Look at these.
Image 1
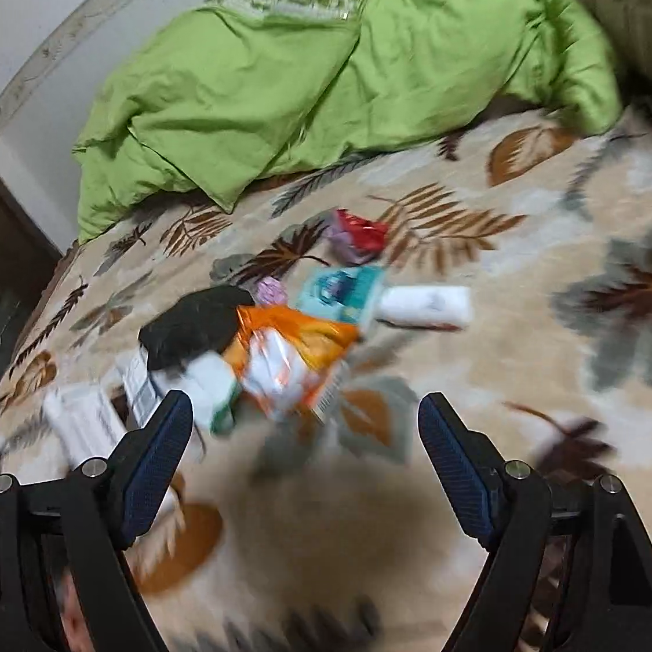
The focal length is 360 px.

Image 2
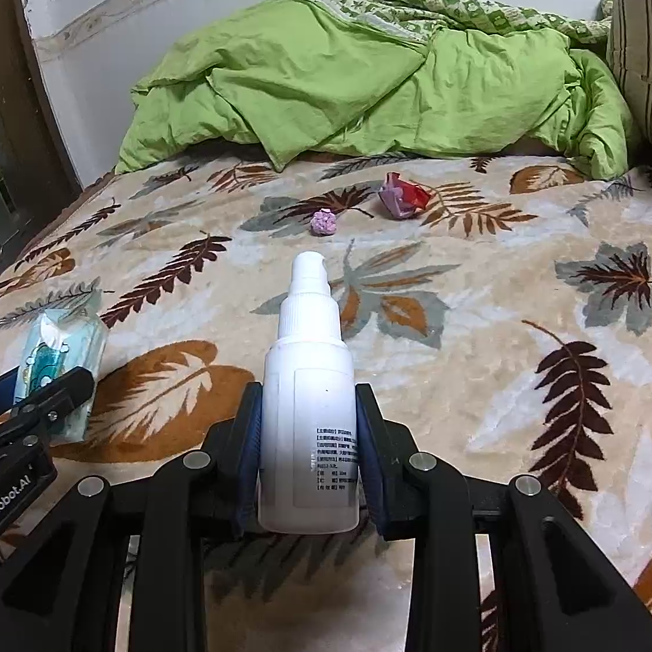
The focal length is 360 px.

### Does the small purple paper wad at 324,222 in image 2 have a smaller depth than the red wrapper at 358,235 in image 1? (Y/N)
N

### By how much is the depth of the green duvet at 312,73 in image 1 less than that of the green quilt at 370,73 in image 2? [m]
0.071 meters

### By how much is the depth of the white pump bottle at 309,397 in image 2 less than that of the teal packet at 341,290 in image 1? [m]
0.175 meters

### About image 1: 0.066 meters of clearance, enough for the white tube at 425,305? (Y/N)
Y

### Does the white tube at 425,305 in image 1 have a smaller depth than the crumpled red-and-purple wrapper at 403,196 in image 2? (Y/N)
Y

